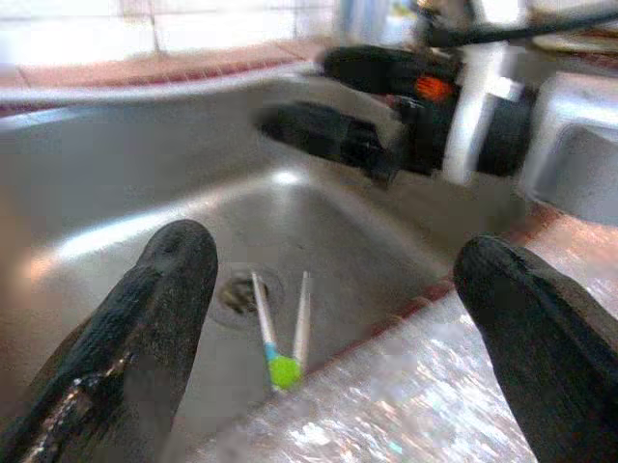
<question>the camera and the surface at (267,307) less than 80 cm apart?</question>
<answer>Yes.</answer>
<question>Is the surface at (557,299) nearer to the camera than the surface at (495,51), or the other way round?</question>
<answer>The surface at (557,299).</answer>
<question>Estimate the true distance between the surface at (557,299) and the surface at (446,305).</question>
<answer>9.1 cm.</answer>
